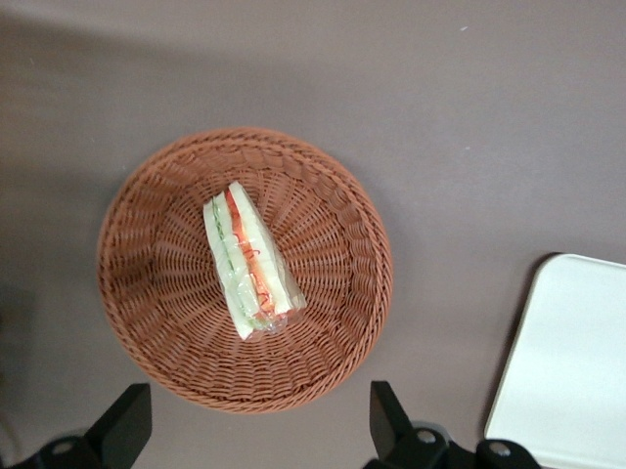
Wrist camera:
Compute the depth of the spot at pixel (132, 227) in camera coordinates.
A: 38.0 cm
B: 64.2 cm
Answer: A
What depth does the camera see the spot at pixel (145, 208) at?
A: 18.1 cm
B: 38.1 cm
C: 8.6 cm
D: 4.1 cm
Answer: B
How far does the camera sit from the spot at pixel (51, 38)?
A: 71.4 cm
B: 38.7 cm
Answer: B
